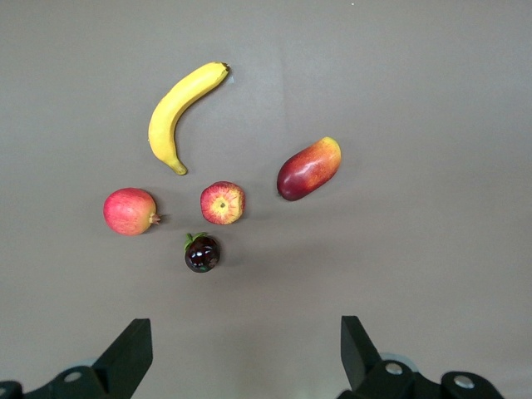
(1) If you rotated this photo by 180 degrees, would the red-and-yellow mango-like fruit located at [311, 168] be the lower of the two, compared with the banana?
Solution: No
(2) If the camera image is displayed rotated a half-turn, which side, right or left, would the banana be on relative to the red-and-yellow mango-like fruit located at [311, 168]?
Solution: Right
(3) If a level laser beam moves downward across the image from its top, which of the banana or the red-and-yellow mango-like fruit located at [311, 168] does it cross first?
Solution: The banana
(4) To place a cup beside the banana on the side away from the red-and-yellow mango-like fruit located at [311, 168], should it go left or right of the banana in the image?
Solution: Left
